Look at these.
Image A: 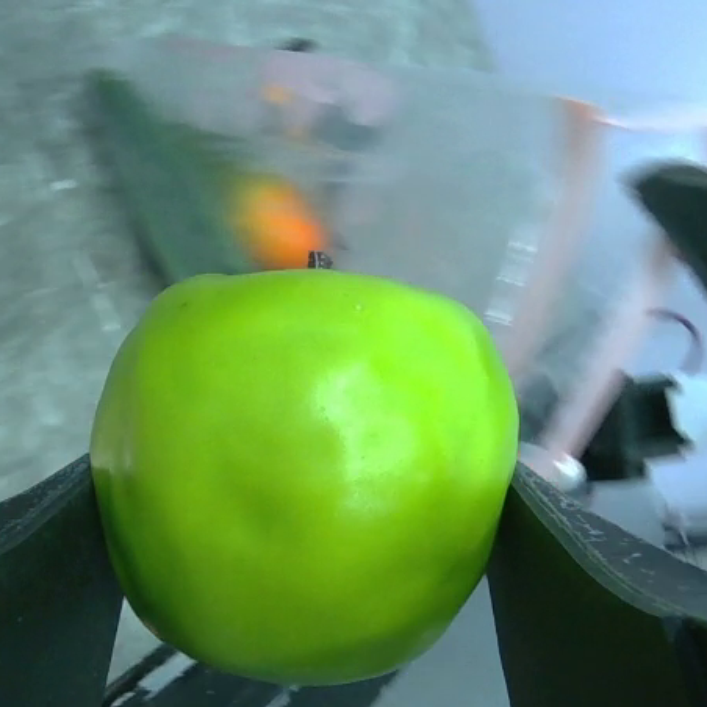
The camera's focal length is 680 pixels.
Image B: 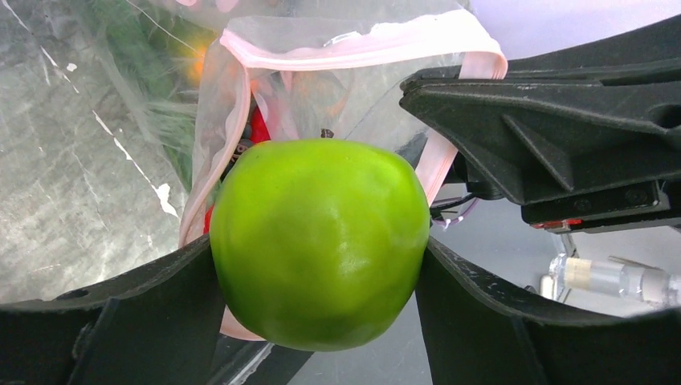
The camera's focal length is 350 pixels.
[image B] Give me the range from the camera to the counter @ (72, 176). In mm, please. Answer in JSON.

{"estimate_mm": 289}

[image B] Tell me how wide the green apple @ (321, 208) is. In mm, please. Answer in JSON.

{"estimate_mm": 68}

